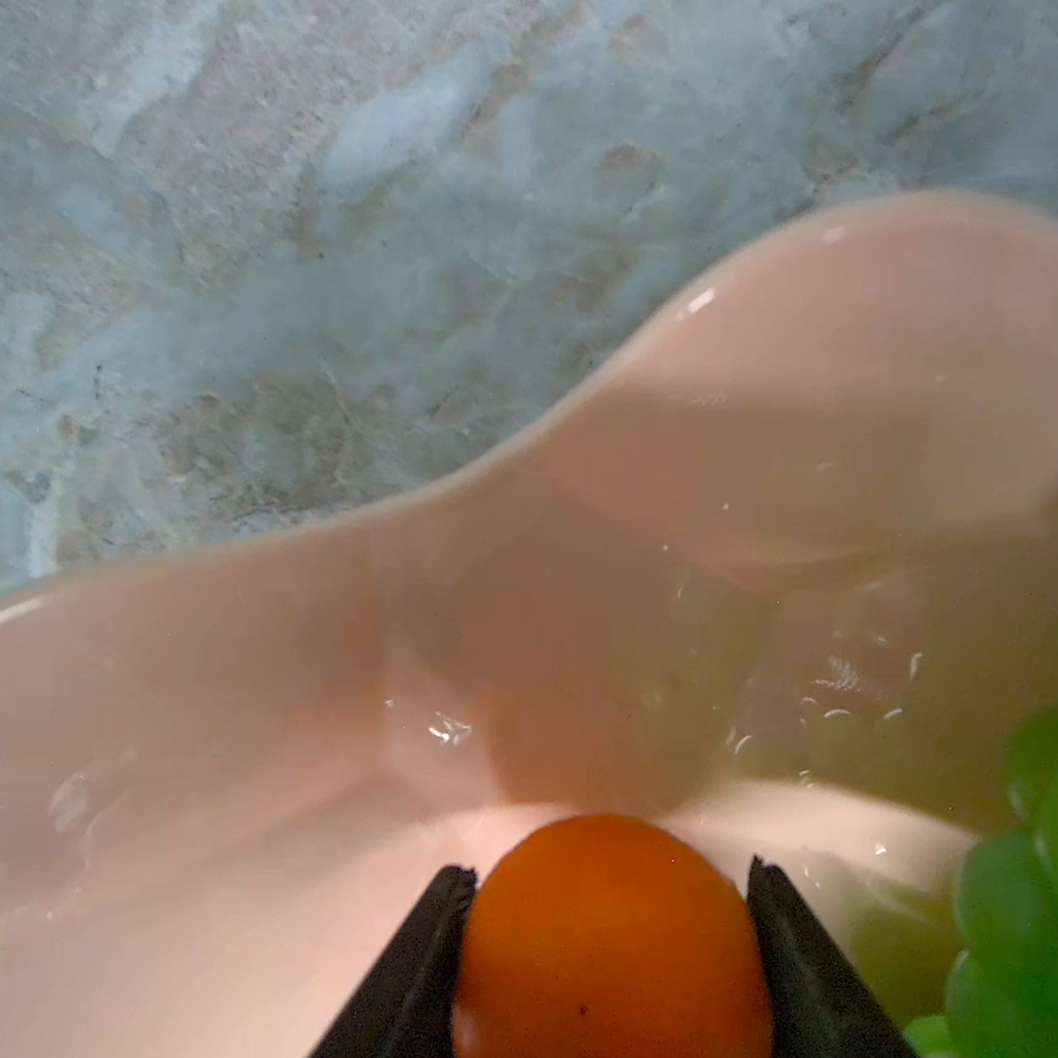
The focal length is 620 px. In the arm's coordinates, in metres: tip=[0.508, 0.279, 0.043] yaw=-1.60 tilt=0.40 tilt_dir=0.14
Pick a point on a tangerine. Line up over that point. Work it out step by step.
Tangerine: at (610, 966)
Going straight down, the gripper lands at: (598, 901)
Error right in the image ≈ 0.003 m
Error up in the image ≈ 0.002 m
Image right, in the arm's axes = (cos(yaw), sin(yaw)) = (cos(-1.60), sin(-1.60)) = (-0.029, -1.000)
Image up, in the arm's axes = (-sin(yaw), cos(yaw)) = (1.000, -0.029)
Move = error right × image right + error up × image up = 0.003 × (-0.029, -1.000) + 0.002 × (1.000, -0.029) = (0.002, -0.003) m
New position = tip + move = (0.508, 0.279) + (0.002, -0.003) = (0.510, 0.276) m
Distance to move = √(0.002² + (-0.003)²) = 0.004 m
Lined up to begin with (within 0.02 m)? 0.004 < 0.02, so yes
